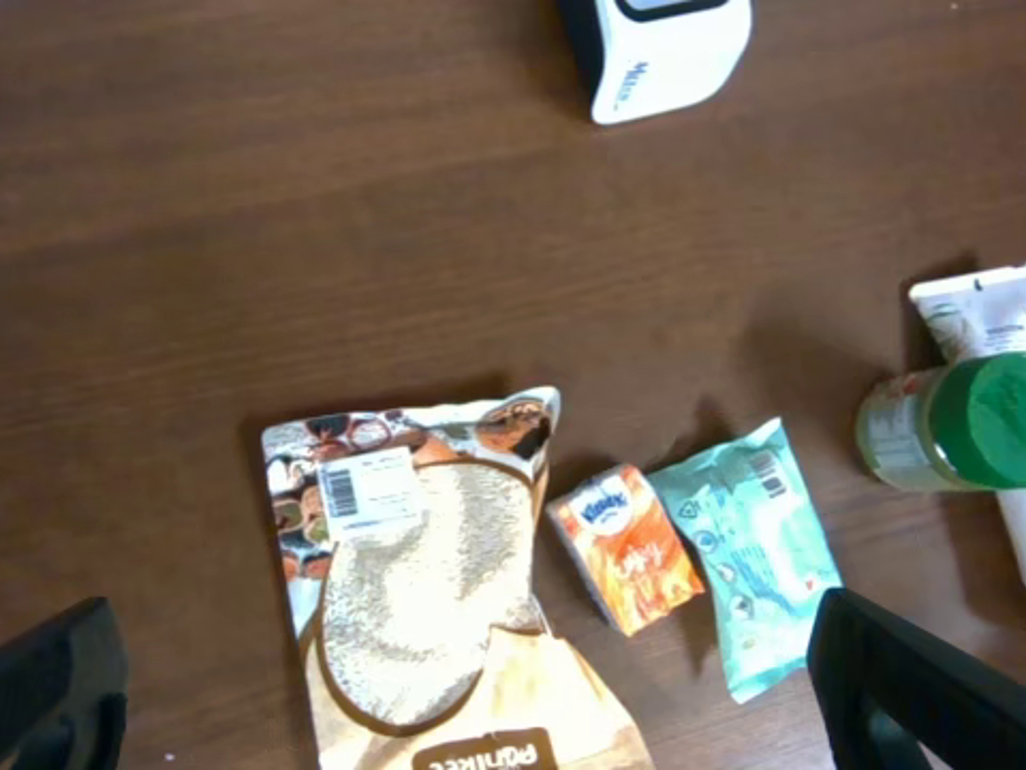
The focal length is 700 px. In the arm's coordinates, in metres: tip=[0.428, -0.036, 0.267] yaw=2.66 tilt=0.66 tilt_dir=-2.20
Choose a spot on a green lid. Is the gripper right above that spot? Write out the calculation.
Green lid: at (1009, 418)
Going straight down, the gripper lands at: (408, 554)
Error right in the image ≈ 0.284 m
Error up in the image ≈ 0.066 m
Image right, in the arm's axes = (cos(yaw), sin(yaw)) = (cos(2.66), sin(2.66)) = (-0.886, 0.463)
Image up, in the arm's axes = (-sin(yaw), cos(yaw)) = (-0.463, -0.886)
Move = error right × image right + error up × image up = 0.284 × (-0.886, 0.463) + 0.066 × (-0.463, -0.886) = (-0.282, 0.073) m
New position = tip + move = (0.428, -0.036) + (-0.282, 0.073) = (0.146, 0.037) m
Length of the move = √((-0.282)² + 0.073²) = 0.291 m
Lined up (within 0.02 m)? 0.291 ≥ 0.02, so no
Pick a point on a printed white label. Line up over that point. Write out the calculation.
Printed white label: at (368, 482)
Going straight down, the gripper lands at: (408, 554)
Error right in the image ≈ -0.022 m
Error up in the image ≈ 0.035 m
Image right, in the arm's axes = (cos(yaw), sin(yaw)) = (cos(2.66), sin(2.66)) = (-0.886, 0.463)
Image up, in the arm's axes = (-sin(yaw), cos(yaw)) = (-0.463, -0.886)
Move = error right × image right + error up × image up = -0.022 × (-0.886, 0.463) + 0.035 × (-0.463, -0.886) = (0.003, -0.041) m
New position = tip + move = (0.428, -0.036) + (0.003, -0.041) = (0.431, -0.077) m
Length of the move = √(0.003² + (-0.041)²) = 0.041 m
Lined up to begin with (within 0.02 m)? 0.041 ≥ 0.02, so no
